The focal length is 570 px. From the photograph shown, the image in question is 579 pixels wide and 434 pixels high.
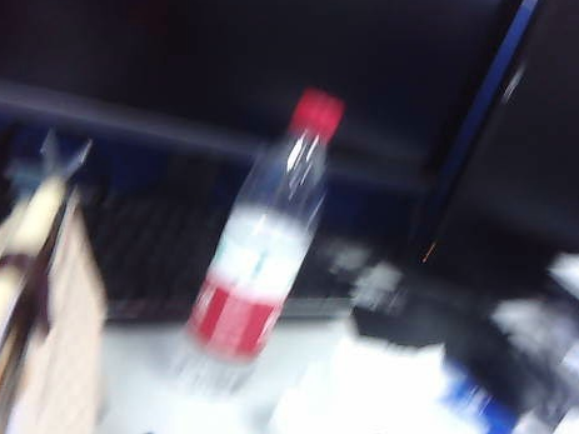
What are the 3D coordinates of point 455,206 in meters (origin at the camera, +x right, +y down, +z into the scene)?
(0.219, -0.013, 0.738)

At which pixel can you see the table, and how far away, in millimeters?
[208, 428], 408 millimeters

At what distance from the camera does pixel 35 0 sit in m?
0.408

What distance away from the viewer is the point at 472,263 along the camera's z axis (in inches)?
30.91

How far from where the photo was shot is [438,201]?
758mm

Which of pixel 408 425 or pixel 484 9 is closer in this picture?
pixel 408 425

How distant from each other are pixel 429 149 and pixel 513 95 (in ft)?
0.389

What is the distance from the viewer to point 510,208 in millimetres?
758

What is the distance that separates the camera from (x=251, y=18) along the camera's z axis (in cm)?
50.0

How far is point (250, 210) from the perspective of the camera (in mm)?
402

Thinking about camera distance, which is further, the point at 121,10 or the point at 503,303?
the point at 503,303

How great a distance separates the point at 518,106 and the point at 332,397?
0.473m

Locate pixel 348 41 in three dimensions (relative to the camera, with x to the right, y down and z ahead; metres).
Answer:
(0.059, -0.176, 0.568)

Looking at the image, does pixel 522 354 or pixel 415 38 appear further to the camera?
pixel 522 354

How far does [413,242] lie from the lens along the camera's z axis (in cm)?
80.6

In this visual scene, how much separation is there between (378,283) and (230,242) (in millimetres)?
408

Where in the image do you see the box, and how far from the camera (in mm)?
[358, 409], 386 mm

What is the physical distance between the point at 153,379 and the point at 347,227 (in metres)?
0.488

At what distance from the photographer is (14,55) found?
0.418 meters
